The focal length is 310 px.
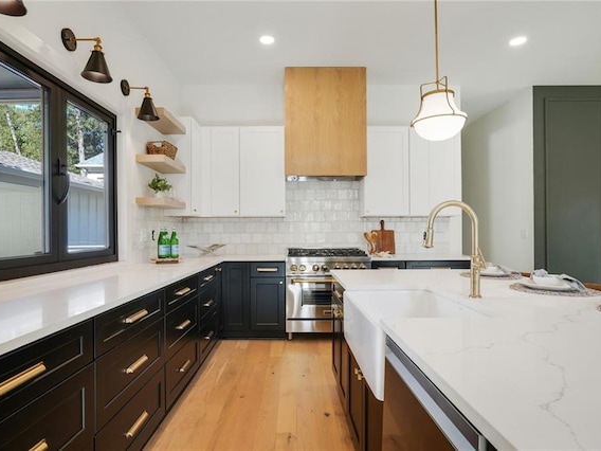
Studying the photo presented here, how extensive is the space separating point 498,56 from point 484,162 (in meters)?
1.92

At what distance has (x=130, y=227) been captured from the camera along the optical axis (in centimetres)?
257

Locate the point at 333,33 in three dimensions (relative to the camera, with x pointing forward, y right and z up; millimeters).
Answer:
(2829, 302, 1757)

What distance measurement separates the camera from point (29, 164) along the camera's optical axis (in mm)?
1637

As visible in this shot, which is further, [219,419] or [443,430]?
[219,419]

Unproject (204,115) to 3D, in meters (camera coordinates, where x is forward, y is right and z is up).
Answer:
(3.79, -1.19, 1.36)

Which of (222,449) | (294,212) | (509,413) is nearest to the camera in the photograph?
(509,413)

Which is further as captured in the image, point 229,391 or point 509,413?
point 229,391

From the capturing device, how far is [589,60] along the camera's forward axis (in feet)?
11.1

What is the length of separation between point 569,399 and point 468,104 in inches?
191

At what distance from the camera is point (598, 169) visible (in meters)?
3.84

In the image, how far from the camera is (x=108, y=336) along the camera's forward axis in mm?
1208

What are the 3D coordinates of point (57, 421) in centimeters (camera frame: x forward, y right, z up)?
(96, -77, -62)

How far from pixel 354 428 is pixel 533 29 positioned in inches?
141

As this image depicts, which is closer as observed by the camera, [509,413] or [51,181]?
[509,413]

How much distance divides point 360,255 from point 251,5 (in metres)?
2.44

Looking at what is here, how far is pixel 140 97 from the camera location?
2.73 meters

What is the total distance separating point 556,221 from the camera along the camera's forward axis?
3845mm

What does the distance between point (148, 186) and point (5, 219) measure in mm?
1472

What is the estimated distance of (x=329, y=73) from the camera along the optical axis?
3.40m

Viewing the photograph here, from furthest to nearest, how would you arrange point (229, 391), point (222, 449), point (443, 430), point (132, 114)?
point (132, 114), point (229, 391), point (222, 449), point (443, 430)

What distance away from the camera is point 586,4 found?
8.43 feet

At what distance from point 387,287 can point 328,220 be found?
2.26 meters
